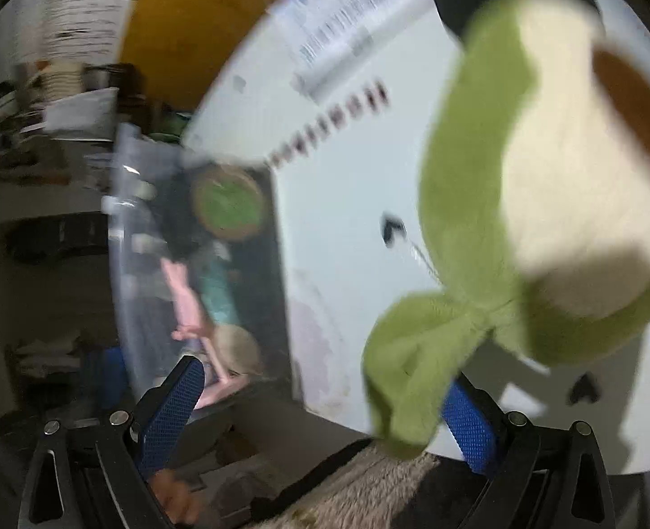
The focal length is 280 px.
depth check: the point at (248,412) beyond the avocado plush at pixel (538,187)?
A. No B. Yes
B

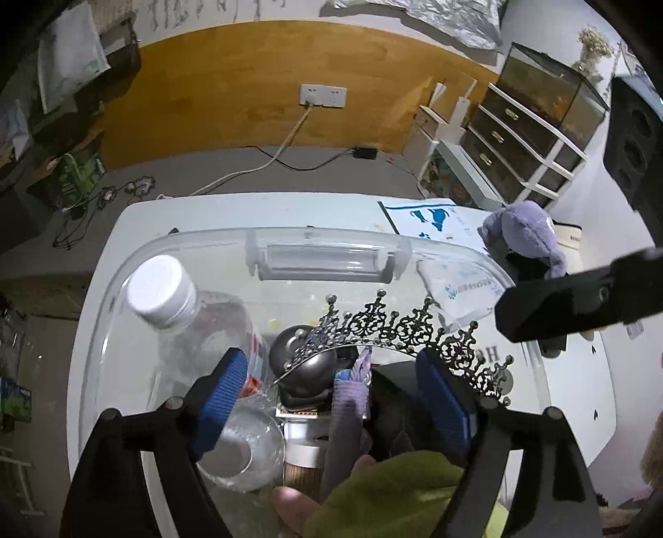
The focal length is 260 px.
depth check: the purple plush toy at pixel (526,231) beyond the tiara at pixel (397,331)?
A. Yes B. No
A

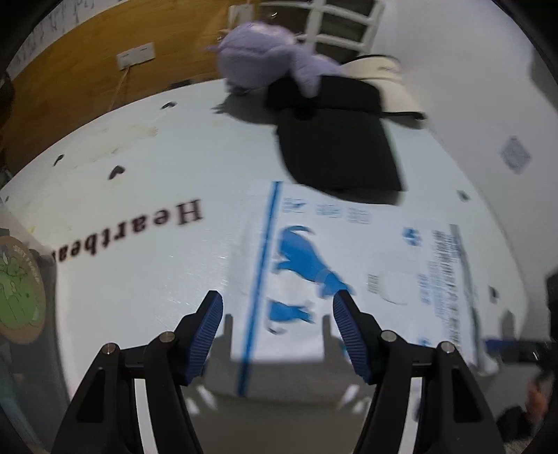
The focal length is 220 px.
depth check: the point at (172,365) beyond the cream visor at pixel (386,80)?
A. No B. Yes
A

